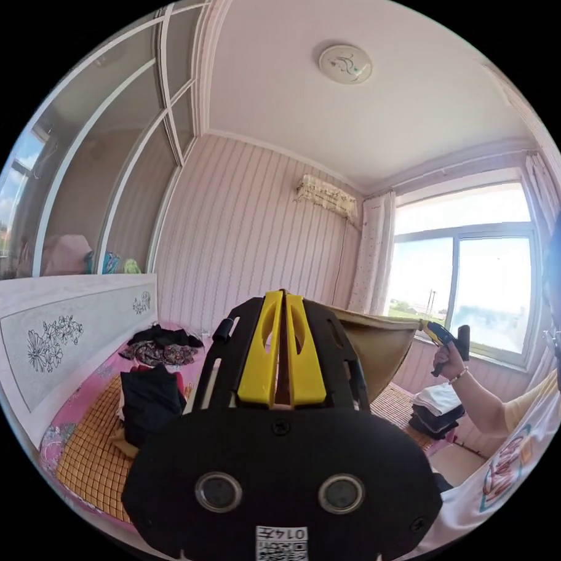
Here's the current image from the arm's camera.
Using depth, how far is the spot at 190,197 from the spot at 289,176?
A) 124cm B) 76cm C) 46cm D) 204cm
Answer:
A
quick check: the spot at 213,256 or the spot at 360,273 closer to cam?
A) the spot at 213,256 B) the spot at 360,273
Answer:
A
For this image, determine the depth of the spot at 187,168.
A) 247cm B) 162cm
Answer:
B
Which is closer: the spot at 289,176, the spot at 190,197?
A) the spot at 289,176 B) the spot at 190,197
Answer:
B
